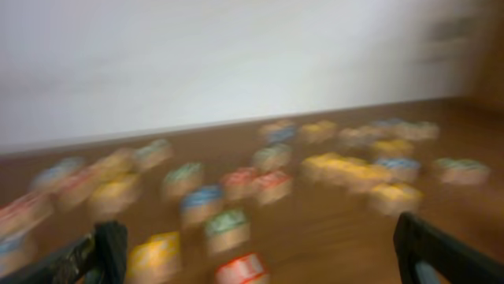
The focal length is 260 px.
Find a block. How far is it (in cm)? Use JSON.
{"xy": [244, 270], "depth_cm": 28.9}
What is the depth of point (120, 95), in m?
0.547
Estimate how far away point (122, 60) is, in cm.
51.9
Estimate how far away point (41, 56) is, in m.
0.471
